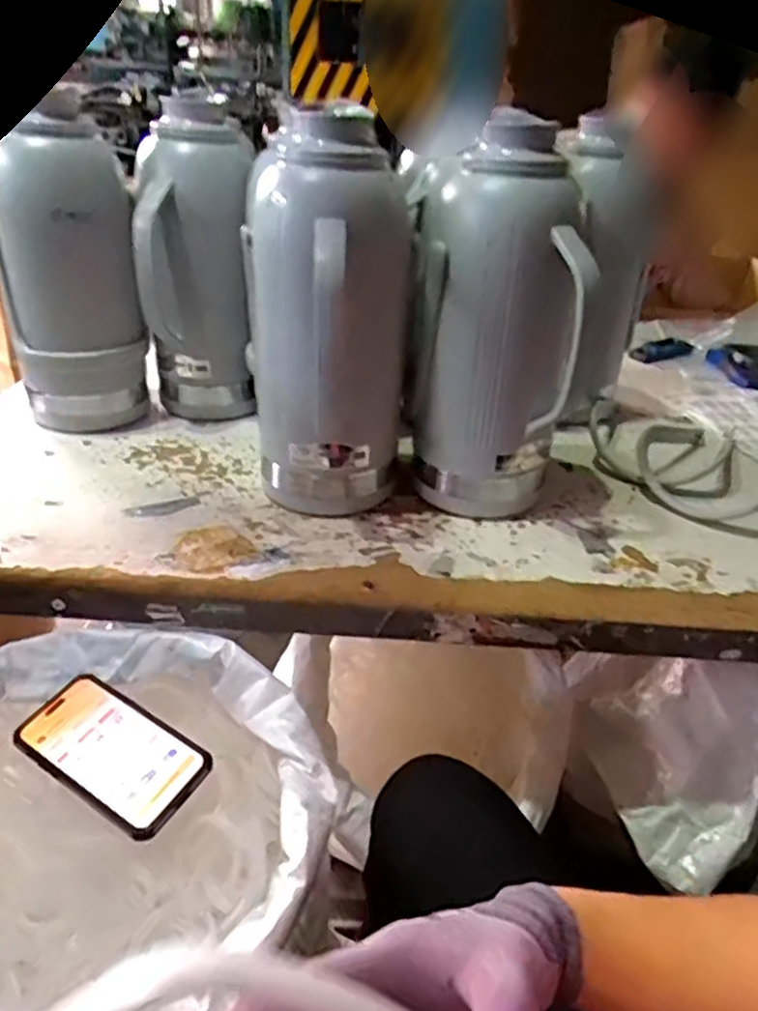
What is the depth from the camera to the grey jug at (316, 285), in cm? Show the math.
Opposite edges: (329, 102), (329, 517)
Real span across the view: about 42.1 cm
Span in the image = 517 - 102 = 415 px
Focal length: about 680 px
Depth = focal length * real span / span in the image = 680 * 42.1 / 415 = 69.0 cm
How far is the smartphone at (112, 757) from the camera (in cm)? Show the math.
Opposite edges: (47, 701), (182, 804)
Real span across the view: about 14.4 cm
Span in the image = sqrt((182 - 47)^2 + (804 - 701)^2) = 170 px
Depth = focal length * real span / span in the image = 680 * 14.4 / 170 = 57.6 cm
